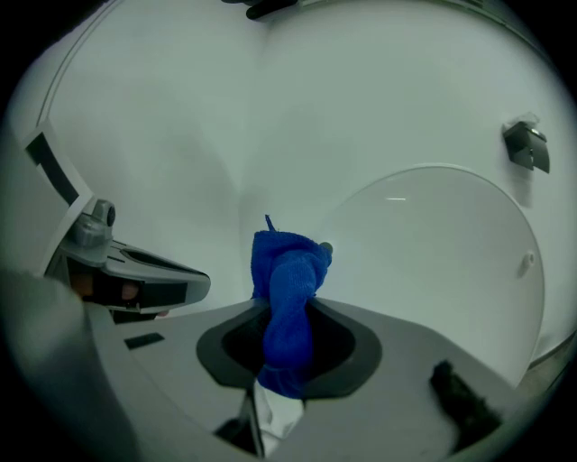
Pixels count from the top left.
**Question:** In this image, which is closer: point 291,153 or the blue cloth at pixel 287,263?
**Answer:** blue cloth at pixel 287,263

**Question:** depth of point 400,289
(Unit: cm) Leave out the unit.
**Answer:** 30.8

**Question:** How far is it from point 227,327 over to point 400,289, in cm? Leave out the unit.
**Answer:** 44.3

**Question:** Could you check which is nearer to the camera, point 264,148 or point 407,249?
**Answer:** point 407,249

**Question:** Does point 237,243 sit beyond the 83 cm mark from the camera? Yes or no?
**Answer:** No

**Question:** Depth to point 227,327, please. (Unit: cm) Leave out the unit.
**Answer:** 5.6

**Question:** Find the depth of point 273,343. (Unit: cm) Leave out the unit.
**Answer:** 7.4

